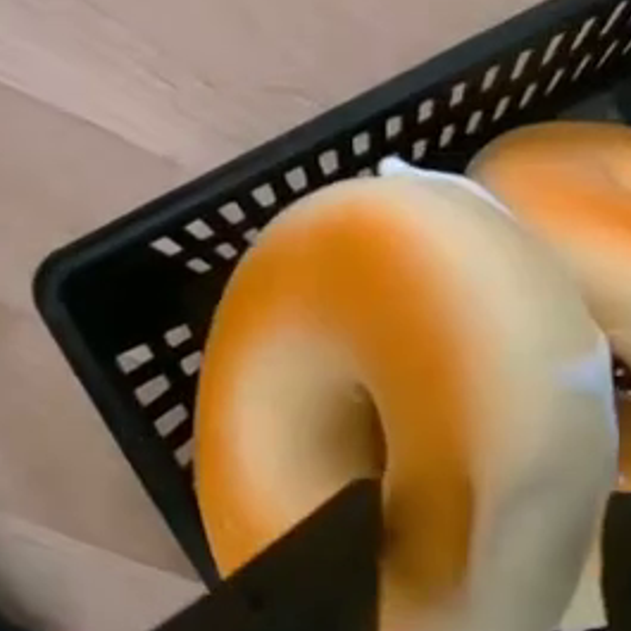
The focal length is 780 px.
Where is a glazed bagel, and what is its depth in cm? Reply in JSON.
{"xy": [410, 348], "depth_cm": 9.7}
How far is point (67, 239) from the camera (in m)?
0.18
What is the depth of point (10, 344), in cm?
18.1
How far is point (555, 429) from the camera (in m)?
0.10
